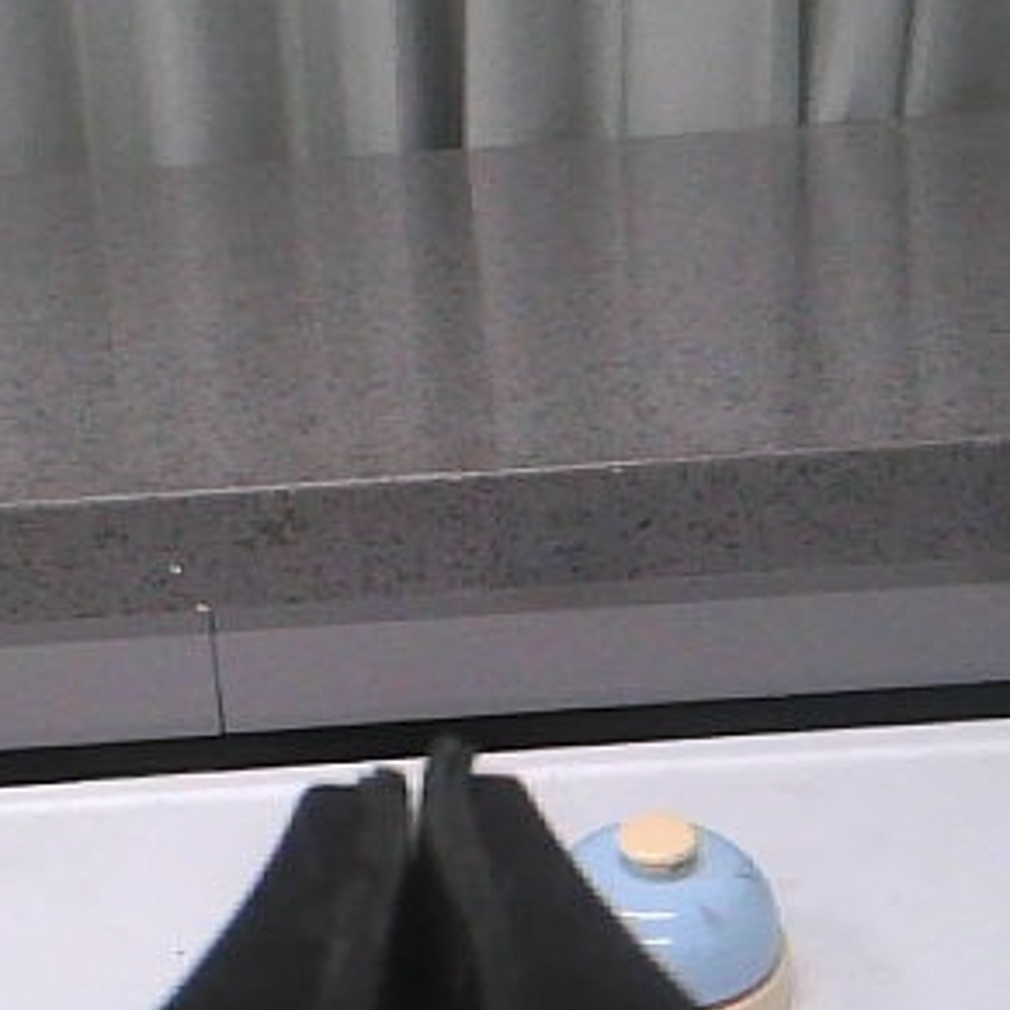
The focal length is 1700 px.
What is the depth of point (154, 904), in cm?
48.4
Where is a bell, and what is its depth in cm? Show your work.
Location: (682, 924)
Edges: (625, 819), (787, 1004)
Apparent span = √((787 − 625)² + (1004 − 819)²) = 246 px
True span ≈ 5.9 cm
Depth = focal length × true span ÷ apparent span = 1700 × 5.9 ÷ 246 = 40.8 cm
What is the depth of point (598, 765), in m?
0.54
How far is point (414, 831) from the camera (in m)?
0.12
